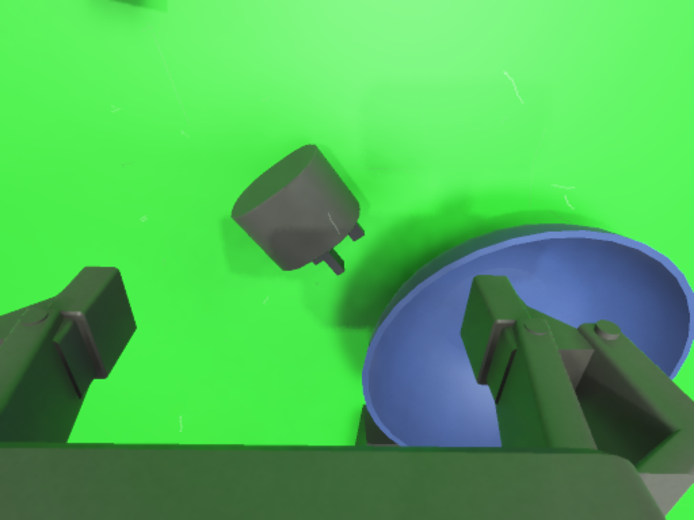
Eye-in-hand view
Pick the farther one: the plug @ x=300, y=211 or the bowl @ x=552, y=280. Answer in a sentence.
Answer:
In terms of distance to the camera, between the plug @ x=300, y=211 and the bowl @ x=552, y=280 the larger belongs to the bowl.
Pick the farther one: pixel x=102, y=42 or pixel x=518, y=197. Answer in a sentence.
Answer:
In terms of distance to the camera, between pixel x=102, y=42 and pixel x=518, y=197 the larger belongs to pixel x=518, y=197.
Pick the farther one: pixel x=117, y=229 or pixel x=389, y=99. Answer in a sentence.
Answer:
In terms of distance to the camera, between pixel x=117, y=229 and pixel x=389, y=99 the larger belongs to pixel x=117, y=229.
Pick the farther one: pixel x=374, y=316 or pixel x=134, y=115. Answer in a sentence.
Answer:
In terms of distance to the camera, between pixel x=374, y=316 and pixel x=134, y=115 the larger belongs to pixel x=374, y=316.
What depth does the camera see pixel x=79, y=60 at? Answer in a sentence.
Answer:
Measured from the camera, pixel x=79, y=60 is 161 millimetres away.
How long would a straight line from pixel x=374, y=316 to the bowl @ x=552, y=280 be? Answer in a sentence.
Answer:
Between pixel x=374, y=316 and the bowl @ x=552, y=280, the distance is 95 millimetres.
